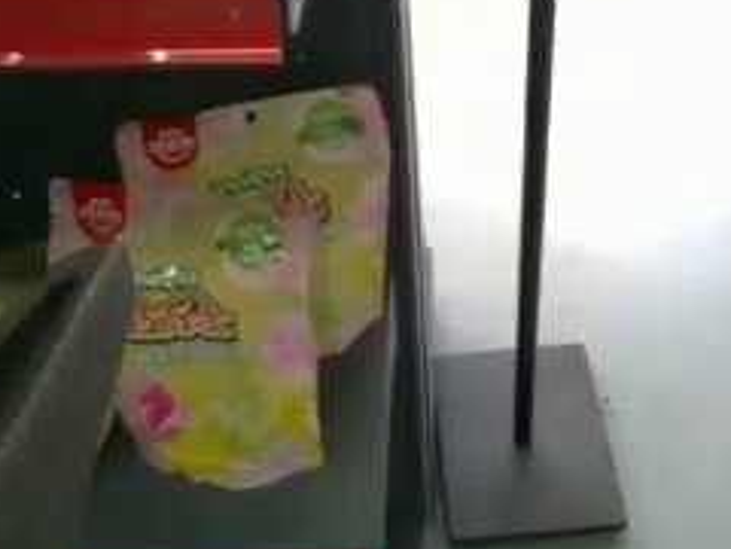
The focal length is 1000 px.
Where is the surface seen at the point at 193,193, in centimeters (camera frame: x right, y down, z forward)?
(-10.2, -4.7, 61.4)

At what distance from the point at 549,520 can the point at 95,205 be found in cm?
76.9

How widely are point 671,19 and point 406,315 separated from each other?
1.314 m

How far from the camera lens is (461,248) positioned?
1.598 meters

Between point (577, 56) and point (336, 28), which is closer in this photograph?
point (336, 28)

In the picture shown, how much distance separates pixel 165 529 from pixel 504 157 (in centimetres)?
118.2

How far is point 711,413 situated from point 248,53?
1.132m

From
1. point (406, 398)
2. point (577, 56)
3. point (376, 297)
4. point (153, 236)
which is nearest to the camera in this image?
point (153, 236)

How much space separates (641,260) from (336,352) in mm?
907

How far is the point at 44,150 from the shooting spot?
805 mm

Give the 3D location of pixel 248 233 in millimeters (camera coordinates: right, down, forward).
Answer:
(-66, -23, 590)

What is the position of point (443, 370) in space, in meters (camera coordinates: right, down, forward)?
(0.108, 0.132, 1.338)

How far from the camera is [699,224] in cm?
157.5

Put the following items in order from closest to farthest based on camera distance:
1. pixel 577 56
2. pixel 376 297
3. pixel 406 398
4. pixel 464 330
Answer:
pixel 376 297, pixel 406 398, pixel 464 330, pixel 577 56

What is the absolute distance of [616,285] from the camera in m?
1.501

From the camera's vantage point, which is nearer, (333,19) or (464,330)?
(333,19)

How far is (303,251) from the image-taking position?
0.579m

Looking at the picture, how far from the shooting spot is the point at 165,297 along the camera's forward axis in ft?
2.017

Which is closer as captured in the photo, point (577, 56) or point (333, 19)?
point (333, 19)

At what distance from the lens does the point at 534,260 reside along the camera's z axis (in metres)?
1.059

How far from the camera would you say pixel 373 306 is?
2.451 ft

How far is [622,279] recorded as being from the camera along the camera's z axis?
150.5 cm

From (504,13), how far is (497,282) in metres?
0.703
